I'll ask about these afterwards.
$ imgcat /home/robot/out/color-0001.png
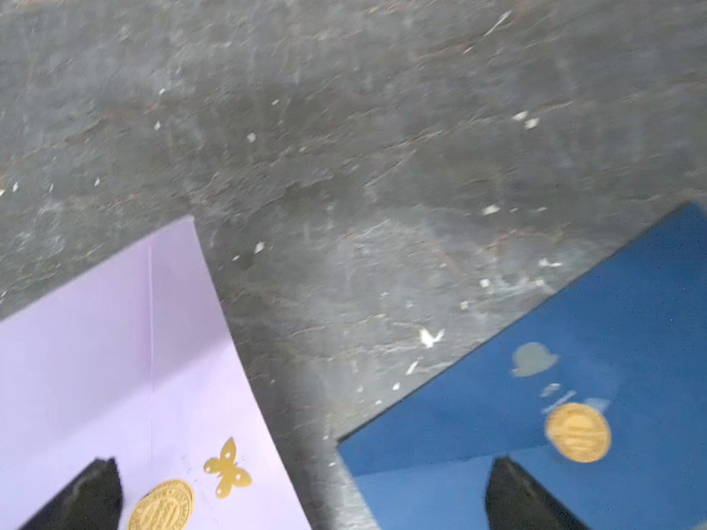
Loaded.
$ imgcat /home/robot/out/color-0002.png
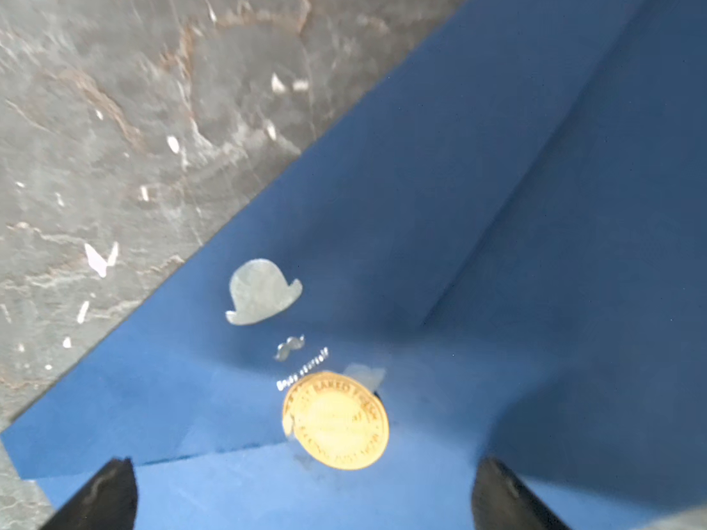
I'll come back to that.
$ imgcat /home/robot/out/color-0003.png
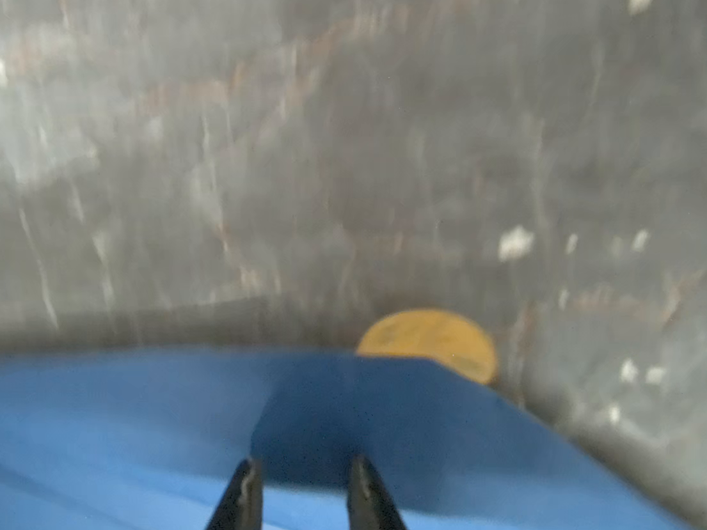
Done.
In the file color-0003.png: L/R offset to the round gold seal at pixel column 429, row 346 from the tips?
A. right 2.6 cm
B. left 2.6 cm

A

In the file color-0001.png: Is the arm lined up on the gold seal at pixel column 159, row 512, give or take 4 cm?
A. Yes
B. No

B

